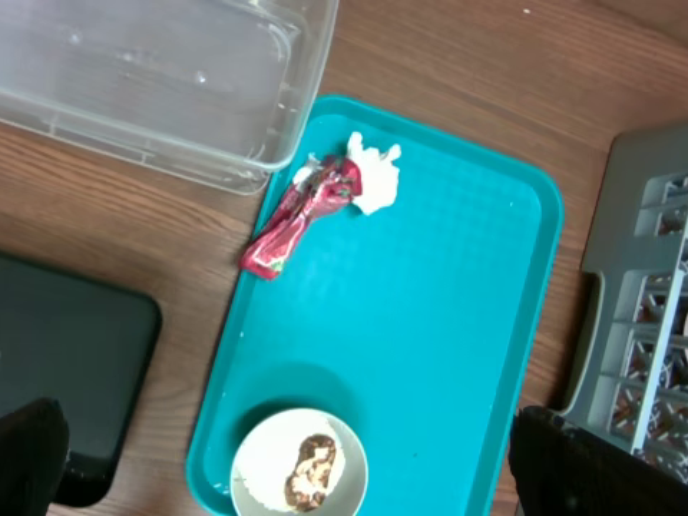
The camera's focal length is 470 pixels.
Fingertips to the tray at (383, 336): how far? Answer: Around 385 mm.
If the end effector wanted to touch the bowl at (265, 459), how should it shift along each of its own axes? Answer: Left by 22 mm / down by 281 mm / forward by 232 mm.
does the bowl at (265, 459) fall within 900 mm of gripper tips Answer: Yes.
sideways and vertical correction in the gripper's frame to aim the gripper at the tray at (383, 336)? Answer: Right by 93 mm / down by 201 mm.
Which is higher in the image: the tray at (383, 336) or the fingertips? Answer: The tray at (383, 336).
